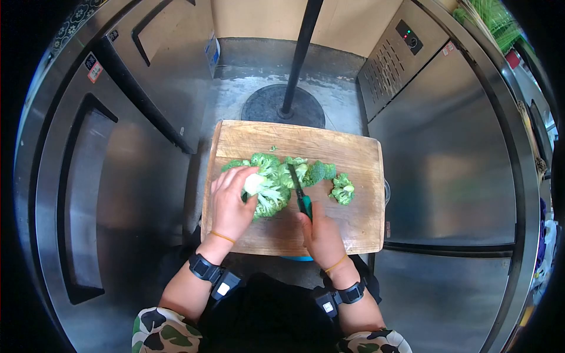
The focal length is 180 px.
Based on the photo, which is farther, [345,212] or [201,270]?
[345,212]

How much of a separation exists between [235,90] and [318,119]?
484 mm

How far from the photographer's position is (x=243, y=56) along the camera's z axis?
0.79 metres

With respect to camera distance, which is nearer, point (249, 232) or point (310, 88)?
point (249, 232)

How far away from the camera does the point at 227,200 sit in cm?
26.5

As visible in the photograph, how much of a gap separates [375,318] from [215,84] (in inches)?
46.29

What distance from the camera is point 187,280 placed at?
0.740ft

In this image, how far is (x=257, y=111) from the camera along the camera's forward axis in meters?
0.82

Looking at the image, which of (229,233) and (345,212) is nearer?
(229,233)

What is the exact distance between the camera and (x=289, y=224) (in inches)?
16.72

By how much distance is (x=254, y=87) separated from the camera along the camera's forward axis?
0.90m

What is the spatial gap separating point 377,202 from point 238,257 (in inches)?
23.62

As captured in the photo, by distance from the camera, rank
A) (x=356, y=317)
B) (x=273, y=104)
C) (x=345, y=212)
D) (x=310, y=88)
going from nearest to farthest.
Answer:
(x=356, y=317), (x=345, y=212), (x=273, y=104), (x=310, y=88)

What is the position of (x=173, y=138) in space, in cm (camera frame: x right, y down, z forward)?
(-33.0, -11.9, 42.5)

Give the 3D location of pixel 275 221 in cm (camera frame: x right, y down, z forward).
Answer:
(-3.4, 9.7, 42.3)

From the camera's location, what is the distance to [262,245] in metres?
0.40

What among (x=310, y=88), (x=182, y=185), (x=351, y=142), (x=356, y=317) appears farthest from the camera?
(x=310, y=88)

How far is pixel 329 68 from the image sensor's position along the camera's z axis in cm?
87.9

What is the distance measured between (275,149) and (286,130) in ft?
0.20

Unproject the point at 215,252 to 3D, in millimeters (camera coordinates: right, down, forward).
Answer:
(-116, 112, 253)

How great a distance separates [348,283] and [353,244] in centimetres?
19.4

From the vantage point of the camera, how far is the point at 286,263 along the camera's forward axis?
768 mm

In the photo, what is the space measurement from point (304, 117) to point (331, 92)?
33.3 centimetres
